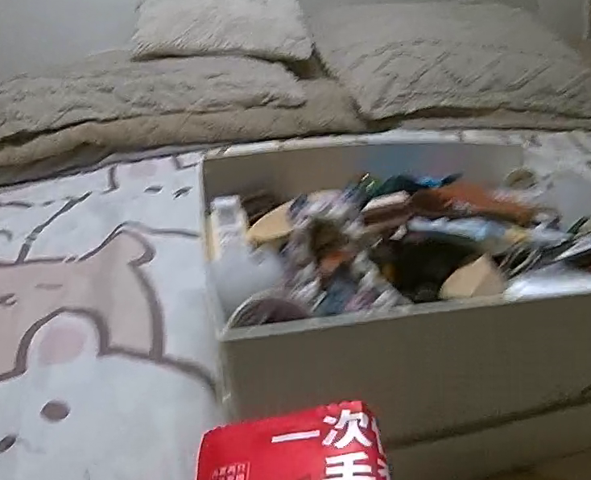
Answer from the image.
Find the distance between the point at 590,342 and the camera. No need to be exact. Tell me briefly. Around 8 inches.
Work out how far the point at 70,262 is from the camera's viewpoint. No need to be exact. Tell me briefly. 20 inches or so.
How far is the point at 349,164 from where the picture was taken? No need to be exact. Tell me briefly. Maybe 17 inches.
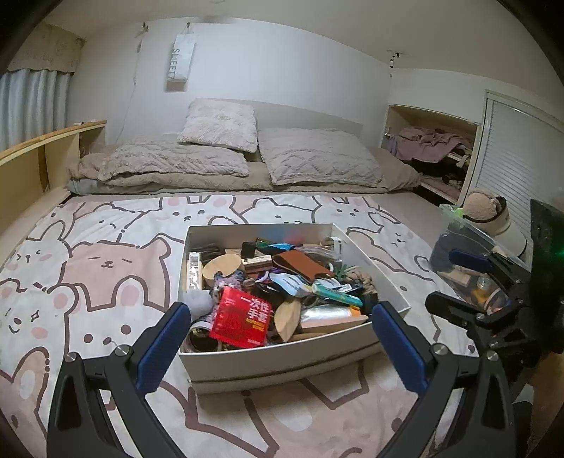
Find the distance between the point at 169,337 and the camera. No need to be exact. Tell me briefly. Around 3 inches.
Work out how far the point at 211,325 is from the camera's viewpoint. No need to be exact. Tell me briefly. 9 inches or so.
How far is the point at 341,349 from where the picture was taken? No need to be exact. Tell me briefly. Maybe 10 inches.
